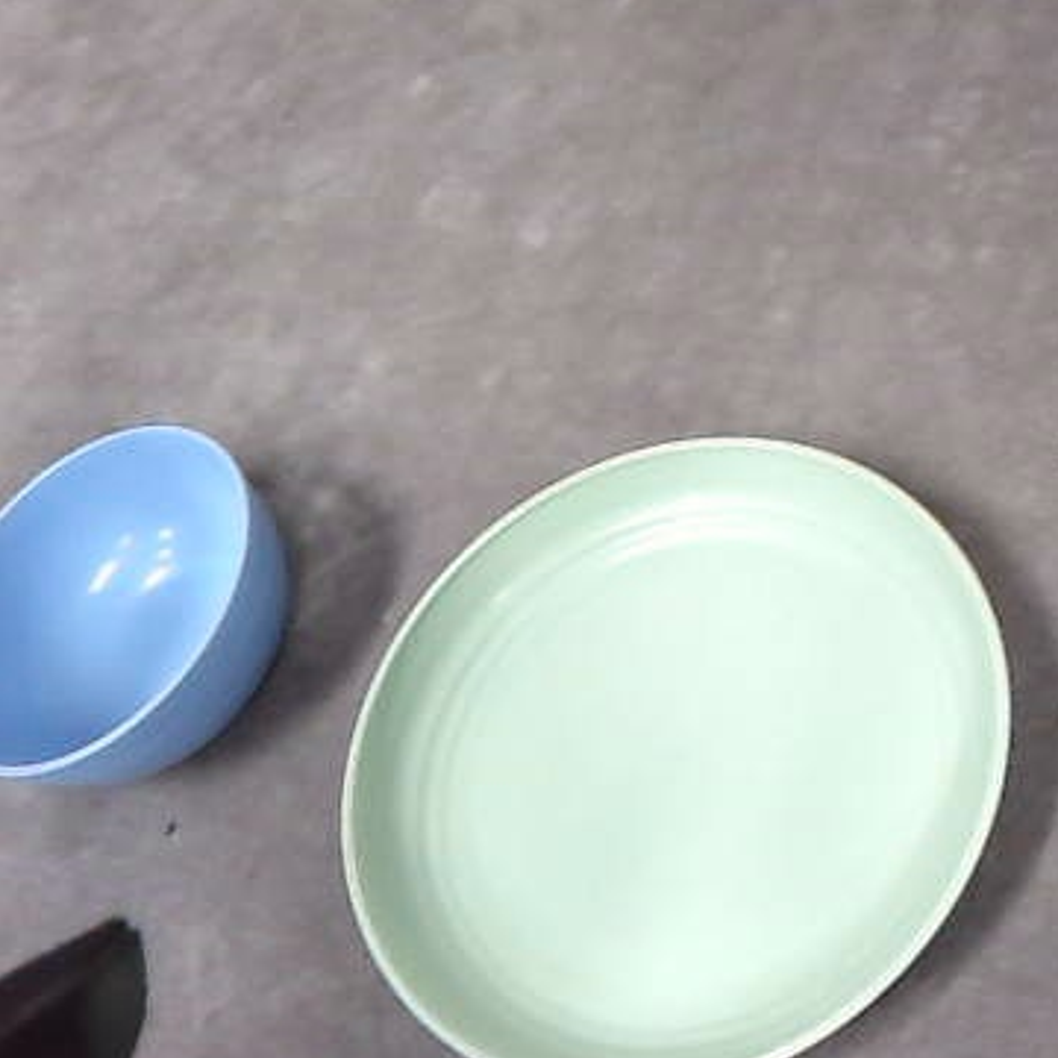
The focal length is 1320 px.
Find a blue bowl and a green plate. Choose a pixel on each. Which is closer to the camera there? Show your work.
Blue bowl: at (113, 615), depth ≈ 51.6 cm
Green plate: at (674, 777), depth ≈ 38.7 cm
Compare the depths: 38.7 < 51.6
Answer: green plate
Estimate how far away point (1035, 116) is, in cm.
45.7
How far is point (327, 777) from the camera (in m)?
0.445
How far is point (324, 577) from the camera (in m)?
0.491
